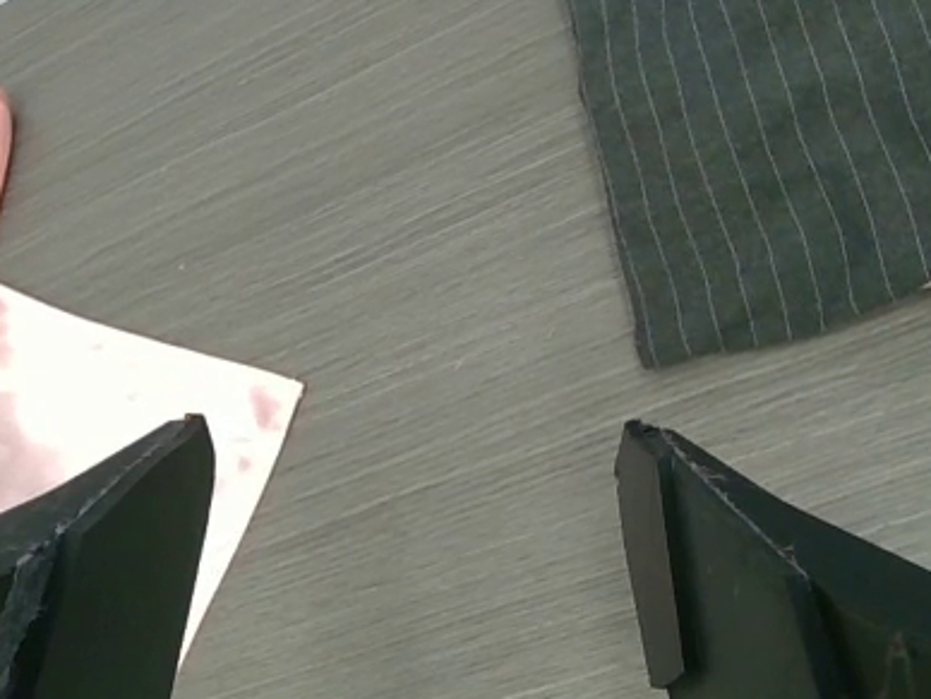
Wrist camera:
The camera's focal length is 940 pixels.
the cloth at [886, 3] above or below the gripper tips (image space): Above.
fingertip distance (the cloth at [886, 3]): 0.267 meters.
